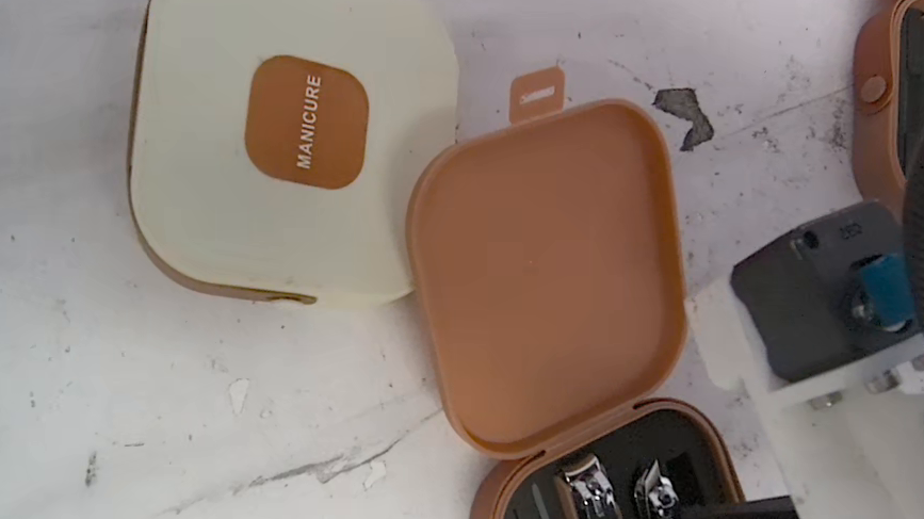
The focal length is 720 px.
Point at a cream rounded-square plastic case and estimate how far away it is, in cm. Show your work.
Pixel: (295, 76)
Edges: (135, 104), (435, 155)
Size in pixels = √((435 − 135)² + (155 − 104)²) = 304 px
Actual size ≈ 9.9 cm
Distance = focal length × actual size ÷ size in pixels = 720 × 9.9 ÷ 304 = 23.4 cm
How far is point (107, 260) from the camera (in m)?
0.242
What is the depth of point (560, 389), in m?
0.266
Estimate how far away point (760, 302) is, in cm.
17.8
